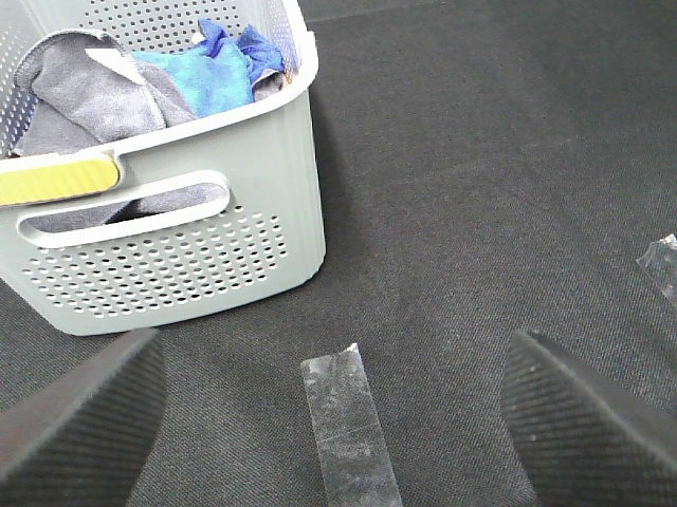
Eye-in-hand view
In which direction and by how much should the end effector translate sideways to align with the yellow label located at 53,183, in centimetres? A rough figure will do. Left: 14 centimetres
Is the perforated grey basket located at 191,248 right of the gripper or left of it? Left
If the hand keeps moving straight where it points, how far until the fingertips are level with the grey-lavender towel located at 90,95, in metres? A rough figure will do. Roughly 0.33 metres
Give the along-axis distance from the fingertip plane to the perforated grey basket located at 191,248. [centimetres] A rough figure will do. Roughly 22 centimetres
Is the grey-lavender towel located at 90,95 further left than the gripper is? Yes
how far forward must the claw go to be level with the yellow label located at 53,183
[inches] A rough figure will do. Roughly 6 inches
